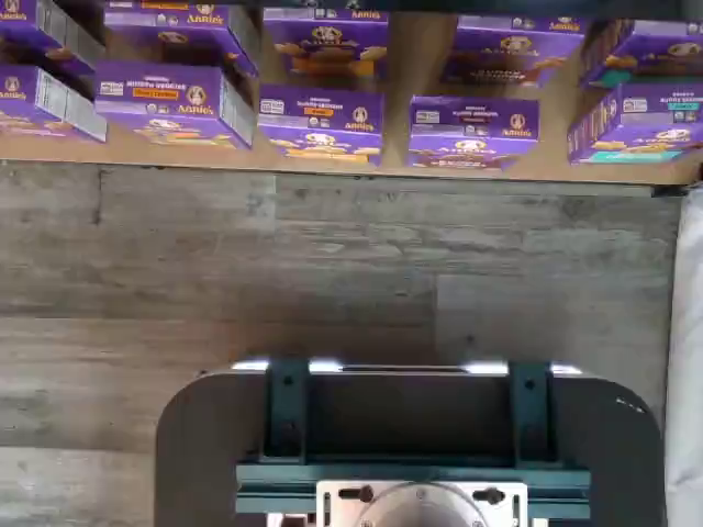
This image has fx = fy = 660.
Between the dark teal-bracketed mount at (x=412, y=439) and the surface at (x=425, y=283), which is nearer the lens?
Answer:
The dark teal-bracketed mount at (x=412, y=439) sits closer.
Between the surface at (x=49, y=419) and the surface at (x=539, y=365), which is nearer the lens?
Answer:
The surface at (x=539, y=365) sits closer.
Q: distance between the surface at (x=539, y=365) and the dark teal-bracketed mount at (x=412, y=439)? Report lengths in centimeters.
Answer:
My estimate is 14.9 cm.
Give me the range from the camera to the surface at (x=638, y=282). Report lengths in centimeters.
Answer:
Its depth is about 100.3 cm.
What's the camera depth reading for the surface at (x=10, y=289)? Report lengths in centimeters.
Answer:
103.9 cm, roughly.
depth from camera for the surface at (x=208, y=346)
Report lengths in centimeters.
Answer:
Around 102.4 cm.
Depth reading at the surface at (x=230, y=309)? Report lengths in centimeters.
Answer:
The camera is 102.3 cm from the surface at (x=230, y=309).
